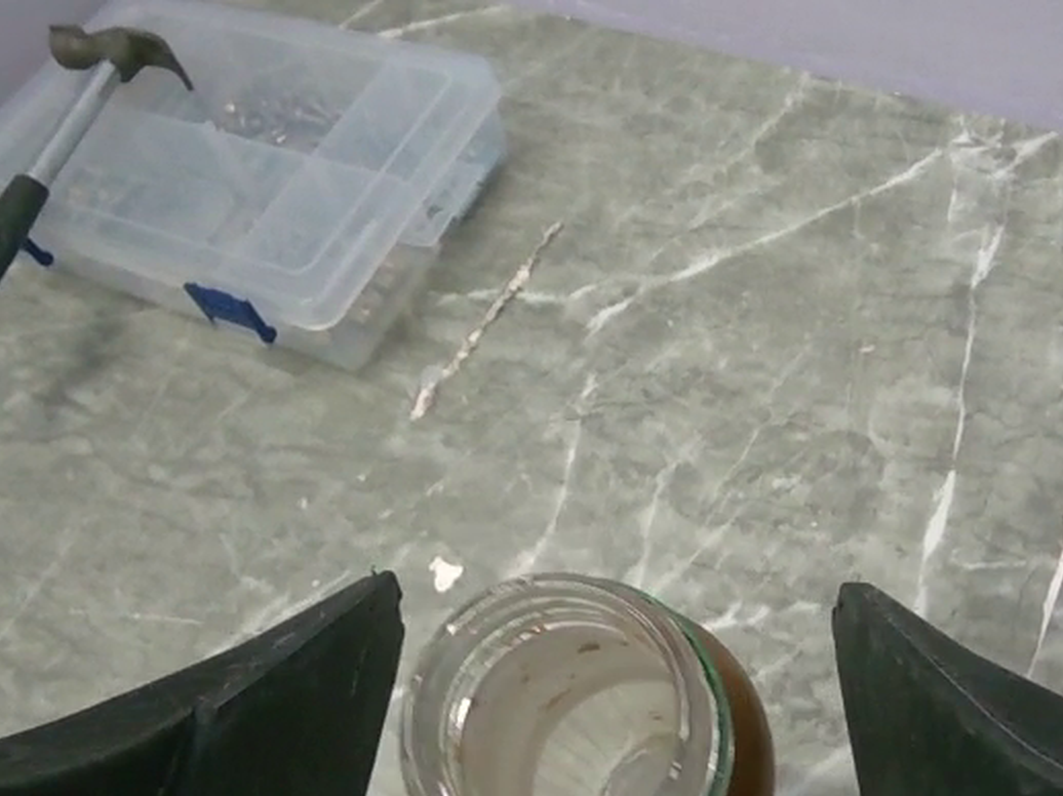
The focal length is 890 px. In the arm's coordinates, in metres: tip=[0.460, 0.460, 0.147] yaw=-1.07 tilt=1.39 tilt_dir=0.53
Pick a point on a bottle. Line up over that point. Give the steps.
Bottle: pixel (557, 678)
Spot straight below the gripper: (696, 769)
Gap right in the image ≈ -0.002 m
Gap up in the image ≈ -0.021 m, after correcting for the viewing angle (in raw pixels, the point is above the landing spot)
Image right, in the arm's axes = (cos(yaw), sin(yaw)) = (cos(-1.07), sin(-1.07)) = (0.480, -0.877)
Image up, in the arm's axes = (-sin(yaw), cos(yaw)) = (0.877, 0.480)
Move = gap right · image right + gap up · image up = -0.002 · (0.480, -0.877) + (-0.021) · (0.877, 0.480) = (-0.019, -0.008) m
Goal = tip + move = (0.460, 0.460) + (-0.019, -0.008) = (0.441, 0.452) m
Distance to move = √((-0.019)² + (-0.008)²) = 0.021 m
Lined up before the move (within 0.02 m)? 0.021 ≥ 0.02, so no
